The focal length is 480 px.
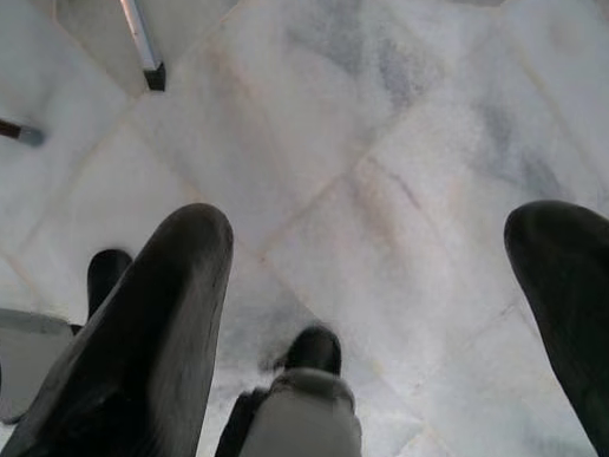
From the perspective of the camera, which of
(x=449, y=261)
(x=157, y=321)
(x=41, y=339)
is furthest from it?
(x=449, y=261)

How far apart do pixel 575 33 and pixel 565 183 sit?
203 millimetres

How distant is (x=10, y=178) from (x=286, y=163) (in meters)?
0.391

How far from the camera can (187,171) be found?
65.5cm

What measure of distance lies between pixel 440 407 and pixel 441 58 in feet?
1.531

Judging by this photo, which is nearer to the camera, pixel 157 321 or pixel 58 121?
pixel 157 321

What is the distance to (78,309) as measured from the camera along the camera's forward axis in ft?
2.150

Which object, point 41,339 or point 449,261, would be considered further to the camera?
point 449,261

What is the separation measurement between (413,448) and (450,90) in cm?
47.8

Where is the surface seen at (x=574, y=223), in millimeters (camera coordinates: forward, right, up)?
(85, 48, 1)

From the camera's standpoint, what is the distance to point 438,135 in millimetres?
645

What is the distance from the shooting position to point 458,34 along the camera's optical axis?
64.8 cm

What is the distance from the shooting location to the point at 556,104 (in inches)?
25.22

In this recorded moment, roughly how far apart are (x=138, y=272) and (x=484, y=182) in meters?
0.631

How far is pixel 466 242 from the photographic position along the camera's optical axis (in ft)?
2.095

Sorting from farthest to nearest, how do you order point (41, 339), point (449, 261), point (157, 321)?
point (449, 261)
point (41, 339)
point (157, 321)

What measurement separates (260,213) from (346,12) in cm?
30.1

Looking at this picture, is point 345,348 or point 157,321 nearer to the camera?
point 157,321

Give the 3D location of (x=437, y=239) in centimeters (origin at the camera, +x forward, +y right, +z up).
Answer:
(64.0, 17.7, -1.4)

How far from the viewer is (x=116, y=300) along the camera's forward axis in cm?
6.6

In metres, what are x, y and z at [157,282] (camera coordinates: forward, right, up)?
(0.069, -0.021, -0.008)

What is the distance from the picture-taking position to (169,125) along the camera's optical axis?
658mm

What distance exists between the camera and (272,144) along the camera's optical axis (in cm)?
65.3
